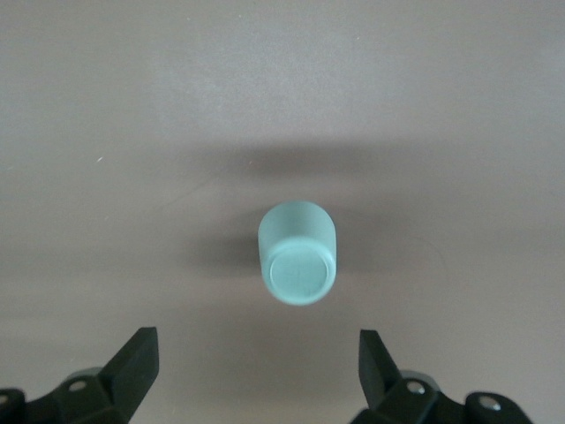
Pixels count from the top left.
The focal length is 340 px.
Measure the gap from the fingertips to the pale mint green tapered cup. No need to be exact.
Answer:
About 0.12 m.
